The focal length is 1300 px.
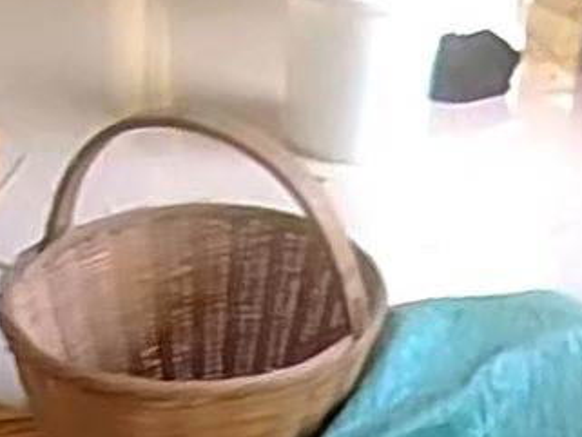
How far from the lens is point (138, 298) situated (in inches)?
63.53

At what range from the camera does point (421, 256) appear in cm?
260.0

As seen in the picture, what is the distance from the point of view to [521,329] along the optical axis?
150.9cm

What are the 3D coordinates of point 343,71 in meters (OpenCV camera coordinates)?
(0.096, -0.273, 2.444)

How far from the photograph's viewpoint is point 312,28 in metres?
2.425

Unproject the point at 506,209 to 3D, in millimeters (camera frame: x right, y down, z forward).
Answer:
(439, -18, 2713)

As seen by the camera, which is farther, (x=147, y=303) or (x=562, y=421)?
(x=147, y=303)

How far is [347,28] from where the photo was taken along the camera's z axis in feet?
7.853

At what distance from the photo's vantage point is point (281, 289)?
1650 mm

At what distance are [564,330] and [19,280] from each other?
617 millimetres

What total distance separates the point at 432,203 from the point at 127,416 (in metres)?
1.394

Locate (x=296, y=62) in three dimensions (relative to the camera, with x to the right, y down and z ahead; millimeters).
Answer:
(9, -301, 2526)

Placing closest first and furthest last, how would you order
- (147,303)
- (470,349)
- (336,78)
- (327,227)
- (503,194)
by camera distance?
(327,227), (470,349), (147,303), (336,78), (503,194)

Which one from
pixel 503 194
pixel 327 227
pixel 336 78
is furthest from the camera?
pixel 503 194

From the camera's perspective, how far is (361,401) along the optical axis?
1.380m

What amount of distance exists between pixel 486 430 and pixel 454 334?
0.163 metres

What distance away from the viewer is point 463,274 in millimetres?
2480

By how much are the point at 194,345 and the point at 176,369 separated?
0.040m

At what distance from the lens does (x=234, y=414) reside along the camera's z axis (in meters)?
1.398

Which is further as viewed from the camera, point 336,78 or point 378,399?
point 336,78

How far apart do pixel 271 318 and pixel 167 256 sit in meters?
0.160
